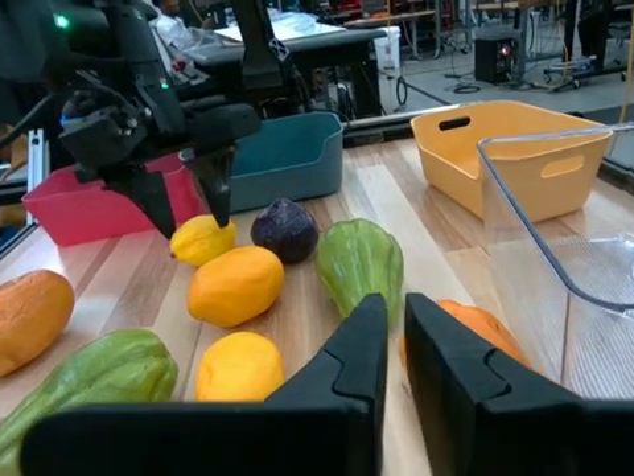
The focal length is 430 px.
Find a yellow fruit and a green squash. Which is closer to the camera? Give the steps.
Yellow fruit: pixel (241, 368), depth ≈ 23.8 cm
Green squash: pixel (358, 251), depth ≈ 33.0 cm
Comparison: 23.8 < 33.0
Answer: yellow fruit
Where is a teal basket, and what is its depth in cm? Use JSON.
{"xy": [293, 179], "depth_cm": 53.2}
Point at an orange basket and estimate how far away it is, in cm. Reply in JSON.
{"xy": [547, 167], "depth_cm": 38.8}
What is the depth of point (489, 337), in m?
0.225
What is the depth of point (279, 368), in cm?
24.8
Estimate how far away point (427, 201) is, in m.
0.510
